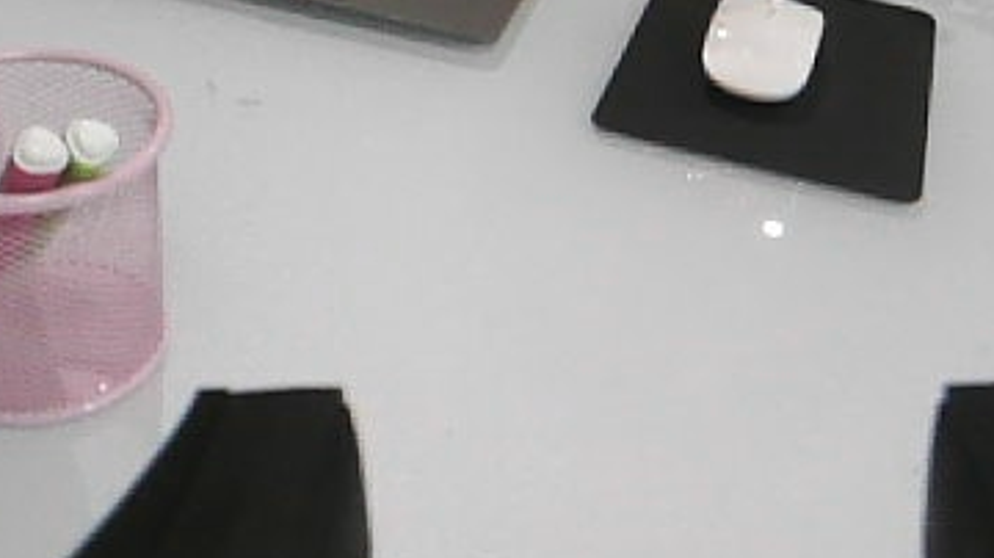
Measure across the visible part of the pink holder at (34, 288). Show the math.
True size ≈ 12.4 cm
Opposite edges: (17, 53), (17, 421)
Size in the image = 421 - 53 = 368 px
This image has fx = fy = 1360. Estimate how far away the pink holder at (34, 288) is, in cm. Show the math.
Depth = focal length · true size / size in the image = 1360 · 12.4 / 368 = 45.8 cm
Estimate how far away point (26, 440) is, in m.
0.457
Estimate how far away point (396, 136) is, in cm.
63.1
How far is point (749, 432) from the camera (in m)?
0.506
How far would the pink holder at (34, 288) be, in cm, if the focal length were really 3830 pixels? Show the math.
Depth = focal length · true size / size in the image = 3830 · 12.4 / 368 = 129.1 cm
